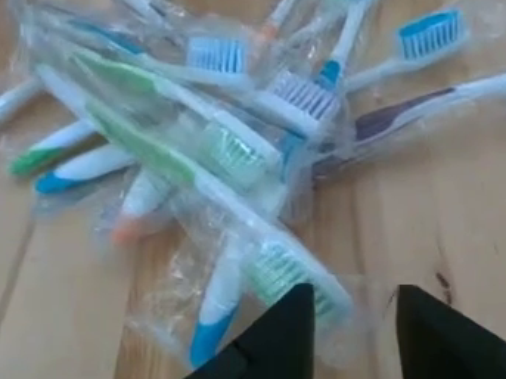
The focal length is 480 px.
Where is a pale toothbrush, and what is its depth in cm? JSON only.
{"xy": [432, 37], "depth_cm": 18.9}
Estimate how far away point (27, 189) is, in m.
0.194
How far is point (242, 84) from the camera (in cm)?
16.2
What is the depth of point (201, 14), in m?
0.251
